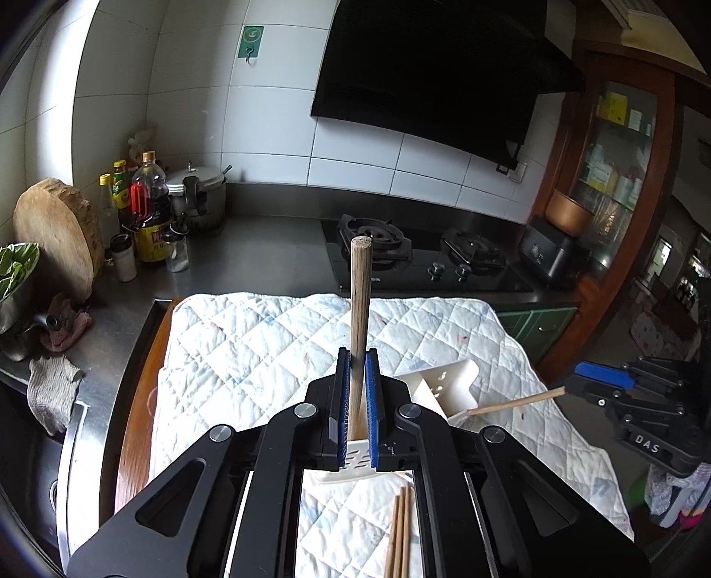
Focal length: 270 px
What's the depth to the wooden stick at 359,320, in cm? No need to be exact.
11 cm

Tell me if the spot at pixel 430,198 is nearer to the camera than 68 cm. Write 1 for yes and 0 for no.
0

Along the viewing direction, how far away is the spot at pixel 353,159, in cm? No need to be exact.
93 cm

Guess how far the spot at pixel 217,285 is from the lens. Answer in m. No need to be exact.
0.57 m

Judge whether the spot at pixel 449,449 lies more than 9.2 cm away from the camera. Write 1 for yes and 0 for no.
0

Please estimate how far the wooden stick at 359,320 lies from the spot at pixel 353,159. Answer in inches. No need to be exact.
38 in

